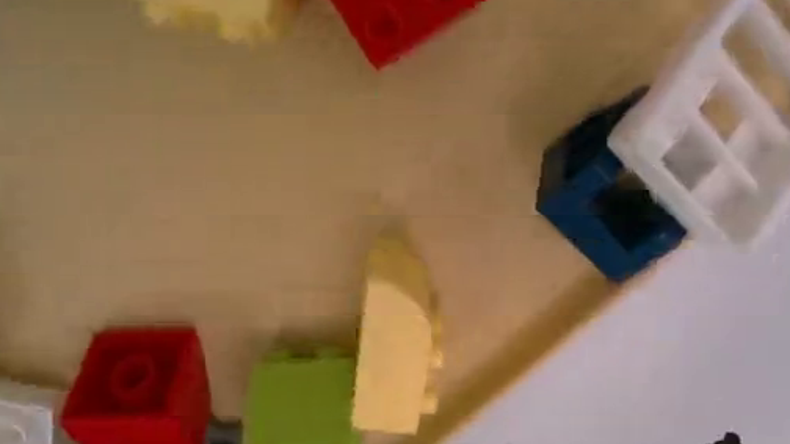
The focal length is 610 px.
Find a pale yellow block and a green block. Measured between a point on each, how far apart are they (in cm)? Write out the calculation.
Pale yellow block: at (397, 347), depth ≈ 16.7 cm
Green block: at (297, 421), depth ≈ 18.2 cm
Offset across the image ≈ 3.9 cm
Depth offset = 18.2 - 16.7 = 1.5 cm
Distance = √(offset across the image² + depth offset²) = √(3.9² + 1.5²) = 4.2 cm
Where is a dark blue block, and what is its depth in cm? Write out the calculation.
Pixel: (599, 206)
Opposite edges: (584, 121), (626, 279)
Size in the image = √((626 - 584)² + (279 - 121)²) = 163 px
Real size ≈ 4.5 cm
Depth = focal length × real size / size in the image = 610 × 4.5 / 163 = 16.8 cm
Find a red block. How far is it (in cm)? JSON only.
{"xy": [140, 399], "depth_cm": 17.9}
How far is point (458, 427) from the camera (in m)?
0.207
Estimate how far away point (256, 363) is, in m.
0.204
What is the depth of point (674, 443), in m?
0.228
